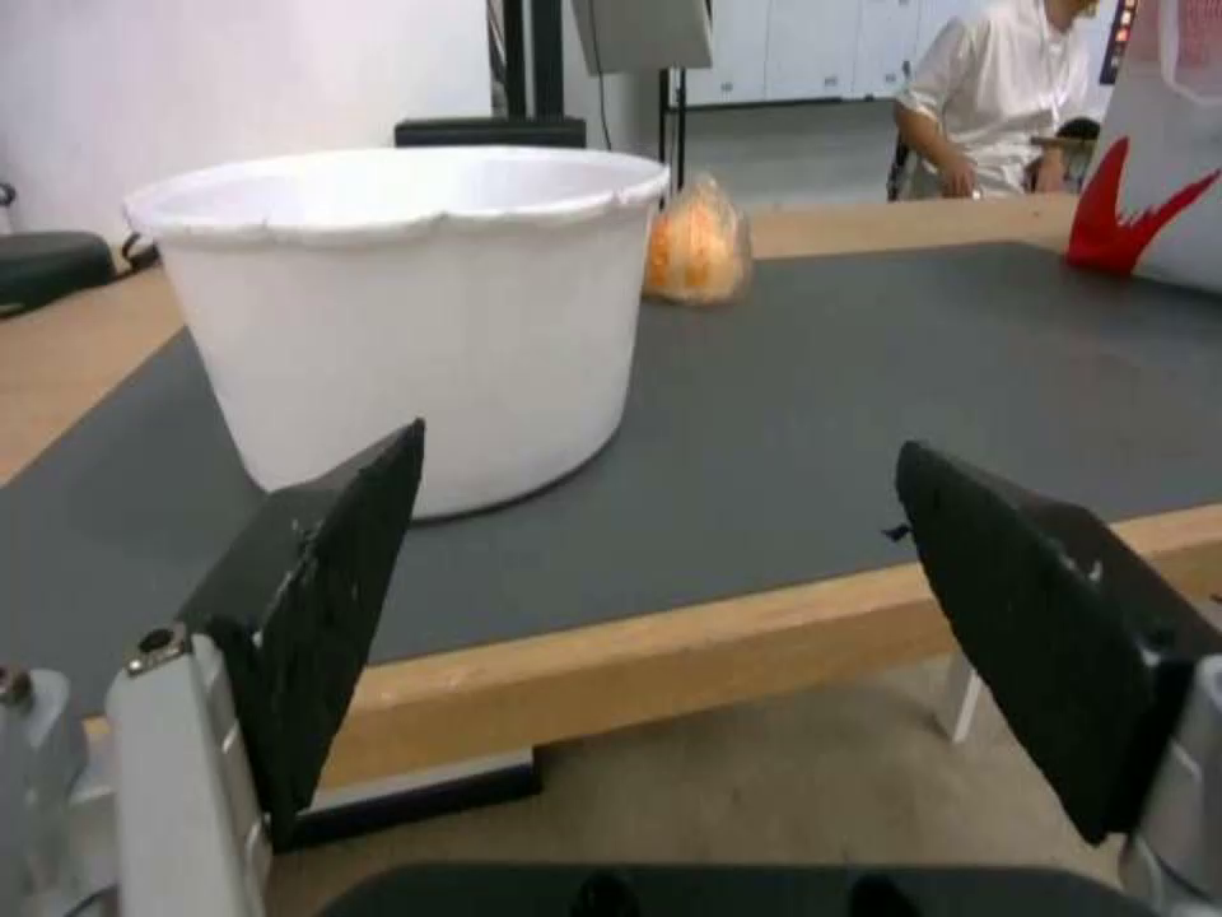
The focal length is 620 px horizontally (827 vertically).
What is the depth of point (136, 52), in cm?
67.1
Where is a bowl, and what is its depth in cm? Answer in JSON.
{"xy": [406, 307], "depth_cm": 22.1}
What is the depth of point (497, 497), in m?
0.270
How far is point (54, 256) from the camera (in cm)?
54.0
